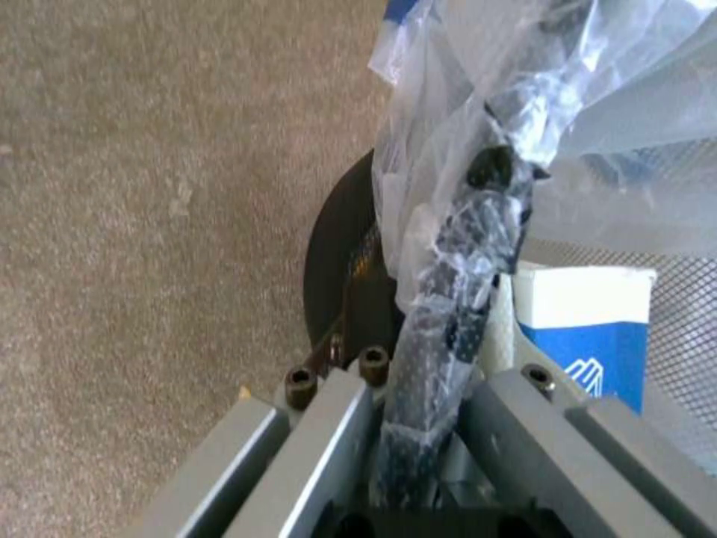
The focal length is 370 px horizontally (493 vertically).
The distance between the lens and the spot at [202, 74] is 285 millimetres.
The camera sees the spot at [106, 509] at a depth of 241 millimetres.
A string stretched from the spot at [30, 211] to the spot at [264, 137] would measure 161 millimetres.
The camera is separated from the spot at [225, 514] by 68 millimetres.
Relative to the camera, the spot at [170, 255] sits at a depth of 267 millimetres.
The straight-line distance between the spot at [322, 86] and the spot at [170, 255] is 166 millimetres.
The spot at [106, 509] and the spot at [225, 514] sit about 241 millimetres from each other.
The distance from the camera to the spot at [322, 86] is 322 millimetres.
